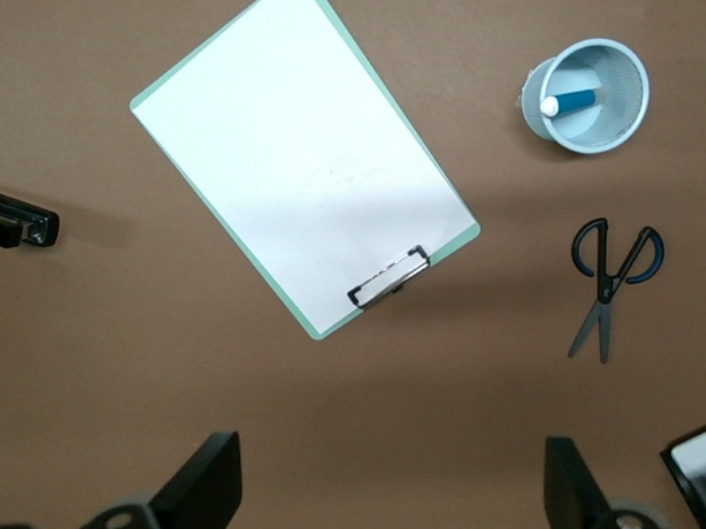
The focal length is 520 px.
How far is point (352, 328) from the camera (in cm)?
57.3
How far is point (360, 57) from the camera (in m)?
0.503
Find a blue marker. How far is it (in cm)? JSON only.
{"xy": [569, 102], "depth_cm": 43.2}
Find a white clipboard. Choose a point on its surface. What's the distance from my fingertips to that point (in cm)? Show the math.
Where the fingertips would meet: at (397, 449), depth ~ 16.4 cm
White clipboard: at (277, 120), depth ~ 51.7 cm
Ahead = object depth - fingertip depth = 51.7 - 16.4 = 35.3 cm
Right of the fingertips ~ -14.3 cm
Down from the fingertips ~ -19.9 cm
Distance = sqrt(ahead**2 + right**2 + down**2) = sqrt(35.3**2 + (-14.3)**2 + (-19.9)**2) = 43.0 cm
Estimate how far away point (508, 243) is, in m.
0.550
